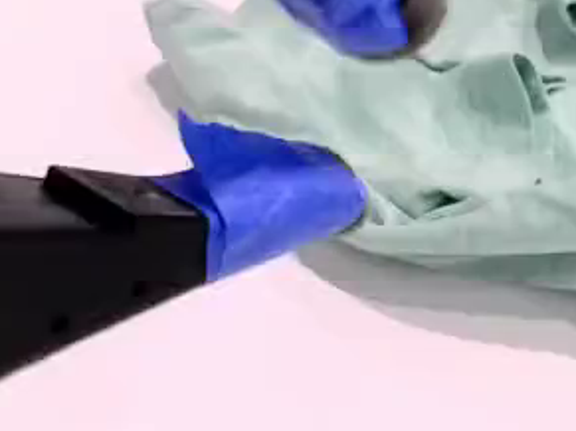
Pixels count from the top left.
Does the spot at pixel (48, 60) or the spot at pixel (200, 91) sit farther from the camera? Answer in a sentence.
I'd go with the spot at pixel (48, 60).
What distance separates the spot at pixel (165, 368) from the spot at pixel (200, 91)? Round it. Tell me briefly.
Just about 0.09 meters.
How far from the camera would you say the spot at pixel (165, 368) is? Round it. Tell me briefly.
Approximately 0.20 meters.
